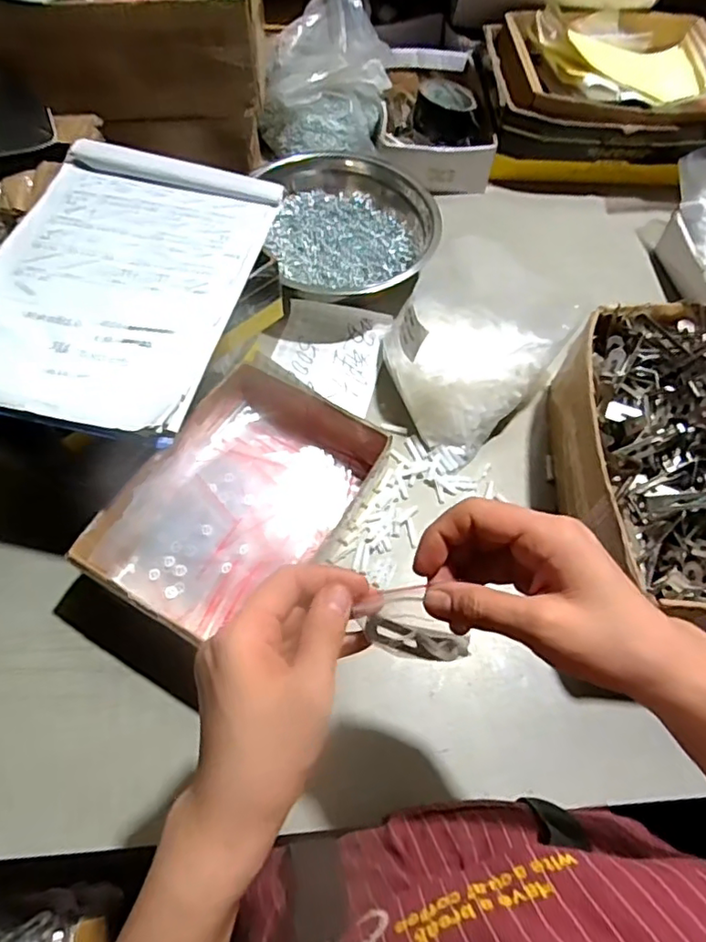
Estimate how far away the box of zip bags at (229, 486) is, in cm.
55.1
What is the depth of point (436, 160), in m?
0.829
